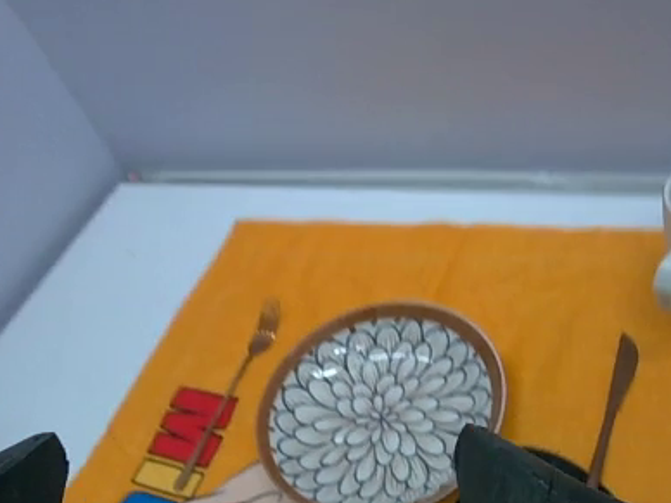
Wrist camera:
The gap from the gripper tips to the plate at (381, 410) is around 0.430 metres.
